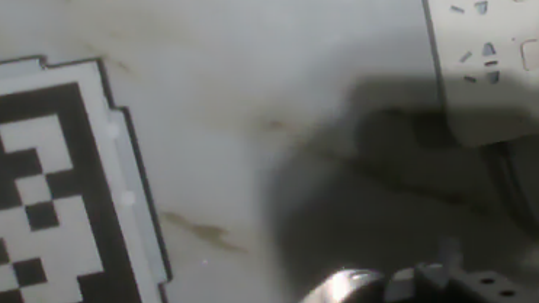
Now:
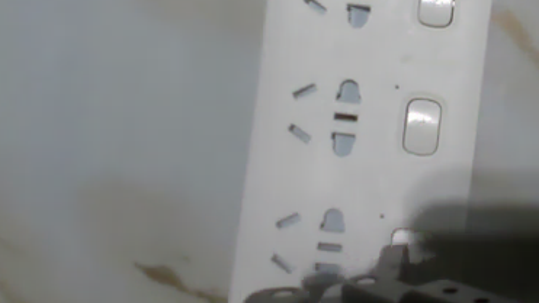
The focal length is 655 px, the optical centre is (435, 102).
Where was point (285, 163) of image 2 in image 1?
[455, 28]
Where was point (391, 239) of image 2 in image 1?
[521, 50]
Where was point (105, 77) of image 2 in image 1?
[323, 15]
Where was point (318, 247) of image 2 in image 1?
[485, 65]
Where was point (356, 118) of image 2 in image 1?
out of view
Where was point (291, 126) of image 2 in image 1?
[452, 8]
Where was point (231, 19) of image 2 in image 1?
out of view
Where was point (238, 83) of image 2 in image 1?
out of view
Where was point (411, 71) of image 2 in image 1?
out of view
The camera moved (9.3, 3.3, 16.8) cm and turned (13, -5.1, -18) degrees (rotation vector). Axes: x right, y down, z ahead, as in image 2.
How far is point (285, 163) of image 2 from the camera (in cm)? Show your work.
In image 1: (455, 28)
Lens distortion: small
Without the rotation = (455, 28) rotated by (-13, 5.1, 18) degrees = (512, 194)
Parallax in x = 512 - 285 = 227 px
Pixels from centre = 512 - 435 = 77 px
Depth = (focal length * move right - pixels from centre * move ahead) / parallax = (655 * 9.3 - 77 * 16.8) / 227 = (6091.5 - 1293.6) / 227 = 4797.9 / 227 = 21.1 cm
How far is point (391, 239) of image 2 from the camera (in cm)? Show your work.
In image 1: (521, 50)
Lens distortion: small
Without the rotation = (521, 50) rotated by (-13, 5.1, 18) degrees = (571, 237)
Parallax in x = 571 - 391 = 180 px
Pixels from centre = 571 - 435 = 136 px
Depth = (focal length * move right - pixels from centre * move ahead) / parallax = (655 * 9.3 - 136 * 16.8) / 180 = (6091.5 - 2284.8) / 180 = 3806.7 / 180 = 21.1 cm
